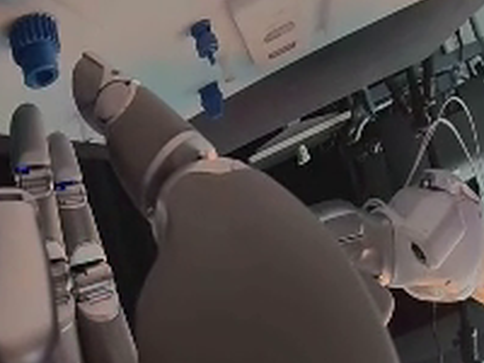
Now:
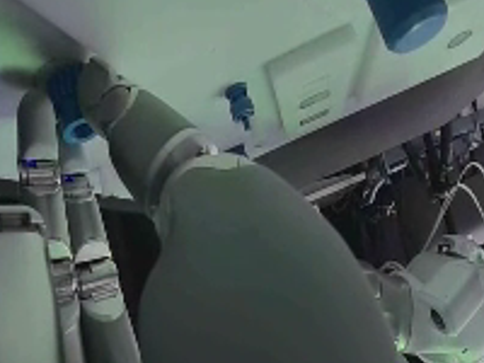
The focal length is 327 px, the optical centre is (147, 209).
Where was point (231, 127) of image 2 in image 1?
[199, 64]
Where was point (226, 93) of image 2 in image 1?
[191, 31]
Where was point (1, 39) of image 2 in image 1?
out of view
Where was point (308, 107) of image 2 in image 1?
[274, 40]
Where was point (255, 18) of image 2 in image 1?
out of view
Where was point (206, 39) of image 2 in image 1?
out of view
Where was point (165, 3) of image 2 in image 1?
out of view
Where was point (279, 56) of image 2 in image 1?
out of view
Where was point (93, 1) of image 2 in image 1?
out of view
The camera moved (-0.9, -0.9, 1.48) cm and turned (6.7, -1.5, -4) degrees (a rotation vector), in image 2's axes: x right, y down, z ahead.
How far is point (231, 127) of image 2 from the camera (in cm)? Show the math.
In image 1: (199, 64)
Lens distortion: too large to triangulate
Depth by eye ≈ 22.9 cm
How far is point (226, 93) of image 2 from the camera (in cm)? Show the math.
In image 1: (191, 31)
Lens distortion: too large to triangulate
Depth by eye ≈ 17.8 cm
